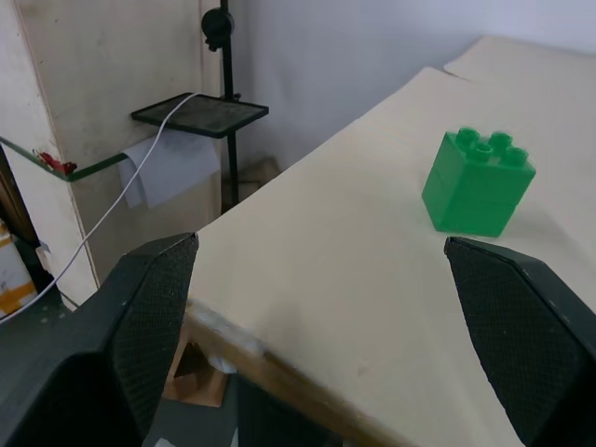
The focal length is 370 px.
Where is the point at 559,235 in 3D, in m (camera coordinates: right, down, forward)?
(0.146, 0.006, 0.202)

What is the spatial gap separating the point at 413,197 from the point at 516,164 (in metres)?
0.06

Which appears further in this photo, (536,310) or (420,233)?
(420,233)

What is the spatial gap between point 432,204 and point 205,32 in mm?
754

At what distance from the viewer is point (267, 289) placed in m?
0.15

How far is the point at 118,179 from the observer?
2.435 ft

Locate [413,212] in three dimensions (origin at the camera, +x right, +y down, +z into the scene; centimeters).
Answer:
(6.6, -0.7, 21.1)

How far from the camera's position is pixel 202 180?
90.4 centimetres

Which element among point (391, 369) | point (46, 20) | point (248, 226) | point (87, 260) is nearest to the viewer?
point (391, 369)

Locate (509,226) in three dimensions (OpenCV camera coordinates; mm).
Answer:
(119, 1, 205)

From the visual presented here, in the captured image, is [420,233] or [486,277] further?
[420,233]

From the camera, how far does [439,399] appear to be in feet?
0.40

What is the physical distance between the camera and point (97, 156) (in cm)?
68.8

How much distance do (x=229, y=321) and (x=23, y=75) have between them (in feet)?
2.09

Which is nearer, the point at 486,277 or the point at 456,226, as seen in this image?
the point at 486,277

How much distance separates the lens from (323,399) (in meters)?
0.13

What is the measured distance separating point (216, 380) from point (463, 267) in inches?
32.49

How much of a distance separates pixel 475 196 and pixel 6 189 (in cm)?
98.7

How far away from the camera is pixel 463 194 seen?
0.18 meters

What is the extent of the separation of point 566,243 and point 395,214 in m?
0.09

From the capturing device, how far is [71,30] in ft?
1.84

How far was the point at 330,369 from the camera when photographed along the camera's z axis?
12.8cm

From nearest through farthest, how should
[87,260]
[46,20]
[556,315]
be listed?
[556,315] < [46,20] < [87,260]
